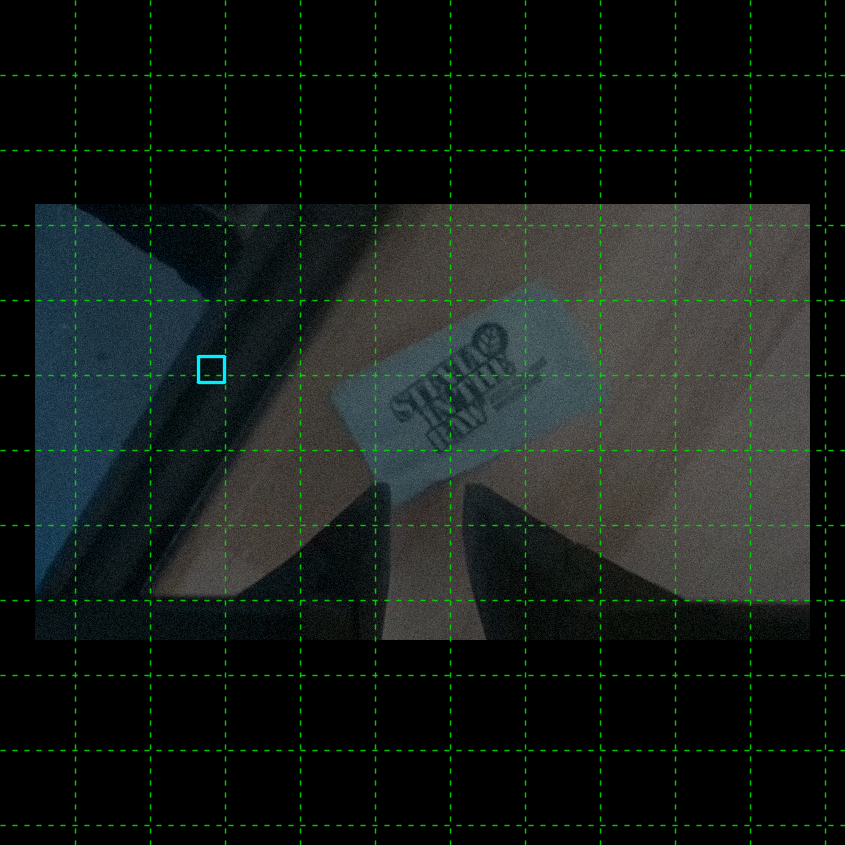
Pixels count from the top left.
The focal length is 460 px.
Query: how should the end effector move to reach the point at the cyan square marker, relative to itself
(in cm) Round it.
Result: Left: 5 cm, up: 3 cm and forward: 2 cm
